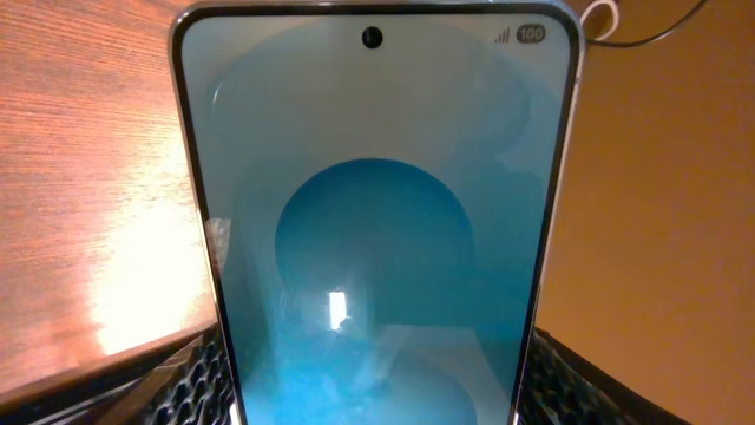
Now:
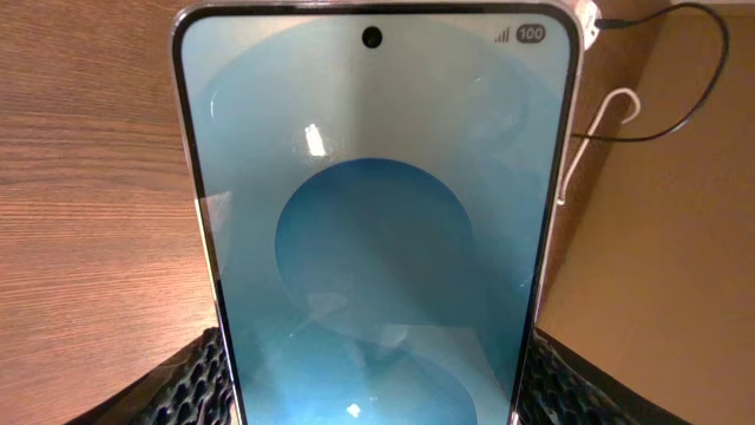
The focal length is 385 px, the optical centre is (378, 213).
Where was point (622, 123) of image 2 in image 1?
[598, 40]
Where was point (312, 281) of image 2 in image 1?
moved
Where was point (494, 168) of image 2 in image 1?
moved
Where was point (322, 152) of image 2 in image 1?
moved
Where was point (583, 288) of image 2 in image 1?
hidden
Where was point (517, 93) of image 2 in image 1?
moved
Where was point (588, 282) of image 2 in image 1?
hidden
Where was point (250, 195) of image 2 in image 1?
moved
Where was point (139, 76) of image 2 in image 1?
out of view
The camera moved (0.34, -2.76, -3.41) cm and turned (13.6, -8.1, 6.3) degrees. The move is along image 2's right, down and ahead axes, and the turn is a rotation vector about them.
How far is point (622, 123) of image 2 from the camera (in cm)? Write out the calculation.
Same point in image 1: (598, 40)
Lens distortion: small
Corrected for the turn = (598, 40) rotated by (-13.6, 8.1, -6.3) degrees = (638, 105)
Disparity in y = 105 − 123 = -18 px
Pixels from centre = 105 − 213 = -108 px
Depth = (focal length × move down − pixels from centre × move ahead) ÷ disparity = (385 × (-2.76) − (-108) × (-3.41)) ÷ (-18) = (-1062.6 − 368.28) ÷ (-18) = -1430.88 ÷ (-18) = 79.5 cm
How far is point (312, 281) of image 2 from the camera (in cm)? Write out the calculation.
Same point in image 1: it moved, so can't triangulate
Depth by eye ≈ 8.2 cm
